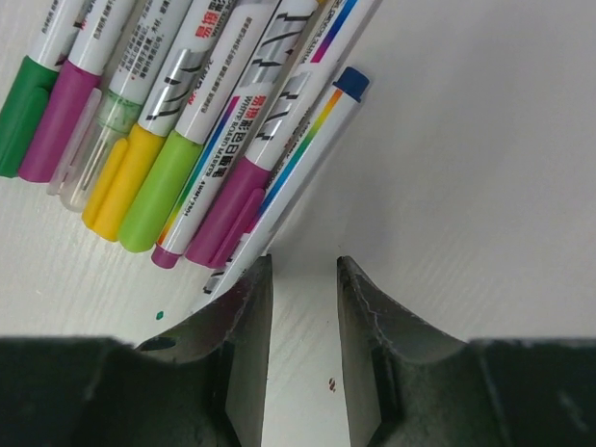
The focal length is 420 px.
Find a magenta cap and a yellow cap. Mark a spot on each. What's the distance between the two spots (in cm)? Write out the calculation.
Magenta cap: at (77, 83), depth: about 12.6 cm
Yellow cap: at (133, 155), depth: about 13.2 cm
Difference across the image: about 2.6 cm
Depth difference = 13.2 - 12.6 = 0.6 cm
Straight-line distance = sqrt(difference across the image^2 + depth difference^2) = sqrt(2.6^2 + 0.6^2) = 2.7 cm
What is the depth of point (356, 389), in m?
0.089
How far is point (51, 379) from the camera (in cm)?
3.3
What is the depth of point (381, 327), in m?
0.084
